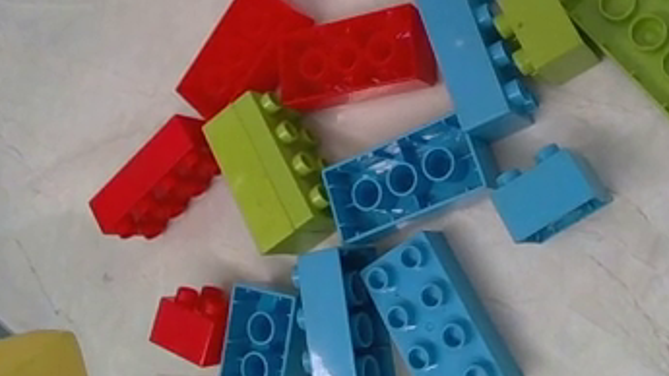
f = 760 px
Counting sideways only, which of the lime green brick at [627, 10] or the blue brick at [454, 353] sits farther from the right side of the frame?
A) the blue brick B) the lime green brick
A
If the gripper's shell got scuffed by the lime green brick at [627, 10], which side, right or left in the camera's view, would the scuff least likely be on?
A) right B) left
B
